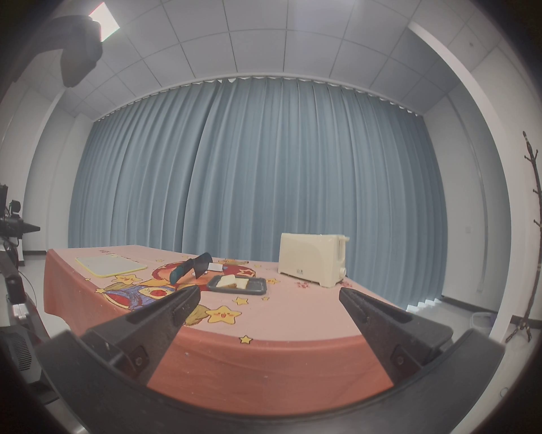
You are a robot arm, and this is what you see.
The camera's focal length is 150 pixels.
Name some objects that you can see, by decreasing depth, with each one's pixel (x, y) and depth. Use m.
1. blue curtain: [226, 168], 1.350 m
2. cream toaster: [320, 259], 0.431 m
3. dark gray tray: [255, 286], 0.391 m
4. bread slice: [241, 283], 0.379 m
5. bread slice: [228, 281], 0.367 m

